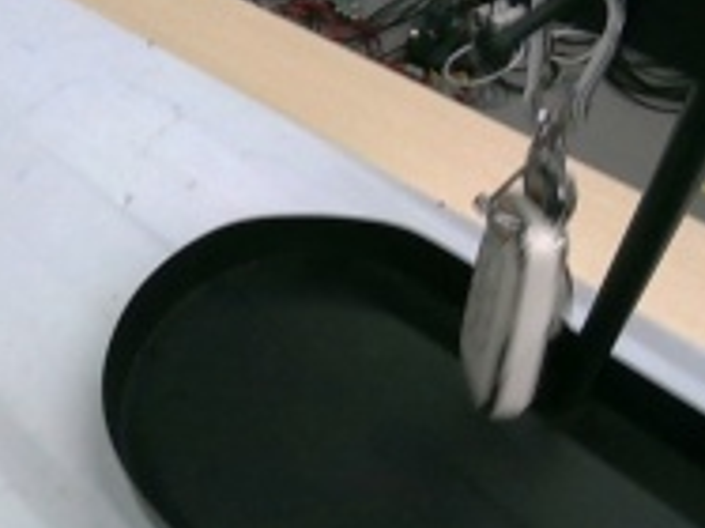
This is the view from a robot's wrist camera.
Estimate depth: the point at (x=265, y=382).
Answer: 32.8cm
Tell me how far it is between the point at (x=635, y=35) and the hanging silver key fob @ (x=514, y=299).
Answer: 7.2cm
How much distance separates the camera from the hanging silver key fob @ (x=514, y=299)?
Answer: 22.6cm
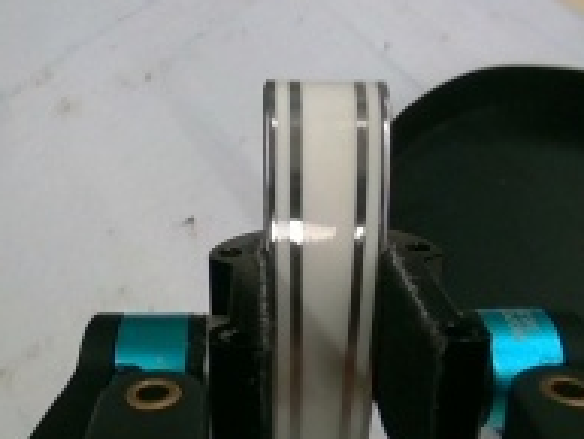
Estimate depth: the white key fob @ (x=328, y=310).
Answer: 9.4cm
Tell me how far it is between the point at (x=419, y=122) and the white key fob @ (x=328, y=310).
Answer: 26.1cm
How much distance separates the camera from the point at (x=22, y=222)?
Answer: 35.7cm
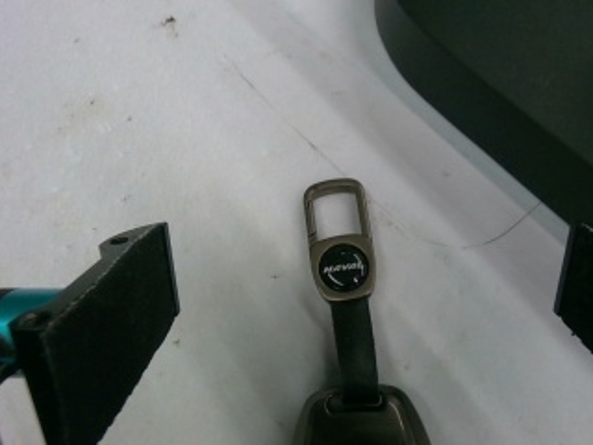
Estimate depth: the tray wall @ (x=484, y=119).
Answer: 13.0cm
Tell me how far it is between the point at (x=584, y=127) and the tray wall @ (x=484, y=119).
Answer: 4.1cm
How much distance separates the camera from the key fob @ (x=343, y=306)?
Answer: 12.2cm
